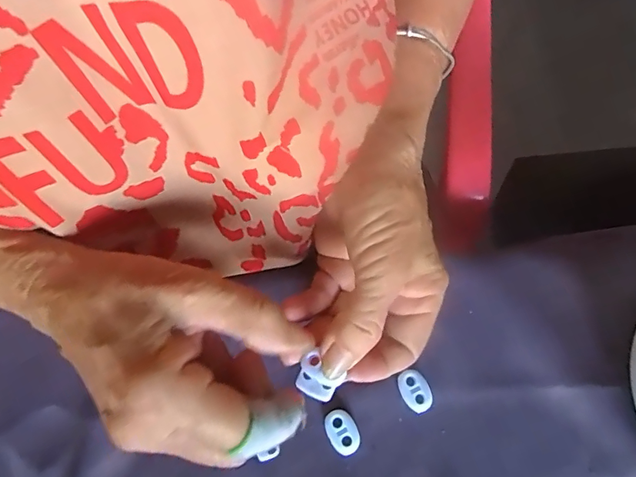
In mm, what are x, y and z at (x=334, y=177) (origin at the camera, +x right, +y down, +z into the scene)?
(9, -30, 224)

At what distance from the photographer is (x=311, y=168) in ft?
0.711

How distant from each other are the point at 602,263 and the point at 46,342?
1.110 ft

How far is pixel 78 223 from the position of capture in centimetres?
20.8

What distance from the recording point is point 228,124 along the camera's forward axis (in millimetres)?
190

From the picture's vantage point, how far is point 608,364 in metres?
0.246

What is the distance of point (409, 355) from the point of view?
0.233m

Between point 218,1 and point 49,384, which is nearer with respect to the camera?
point 218,1

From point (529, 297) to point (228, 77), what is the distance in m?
0.207

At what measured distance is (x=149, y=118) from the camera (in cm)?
19.3

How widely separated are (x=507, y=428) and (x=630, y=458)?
0.205ft

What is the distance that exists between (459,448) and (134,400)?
167mm

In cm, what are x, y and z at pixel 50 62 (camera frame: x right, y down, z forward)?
(-8.8, -5.8, 15.5)

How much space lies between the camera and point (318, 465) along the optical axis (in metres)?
0.239

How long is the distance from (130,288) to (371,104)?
13.7cm

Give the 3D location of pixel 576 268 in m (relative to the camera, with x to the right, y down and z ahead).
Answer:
(0.160, 0.019, 0.275)

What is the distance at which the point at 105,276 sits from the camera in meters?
0.188

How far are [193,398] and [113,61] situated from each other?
0.418ft

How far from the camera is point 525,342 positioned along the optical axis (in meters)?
0.254

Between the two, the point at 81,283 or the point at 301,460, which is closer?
the point at 81,283

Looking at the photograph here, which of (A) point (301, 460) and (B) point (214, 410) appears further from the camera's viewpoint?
(A) point (301, 460)

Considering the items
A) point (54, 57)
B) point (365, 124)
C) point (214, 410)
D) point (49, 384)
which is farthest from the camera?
point (49, 384)

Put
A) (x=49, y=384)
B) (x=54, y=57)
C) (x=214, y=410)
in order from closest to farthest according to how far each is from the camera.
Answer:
1. (x=54, y=57)
2. (x=214, y=410)
3. (x=49, y=384)
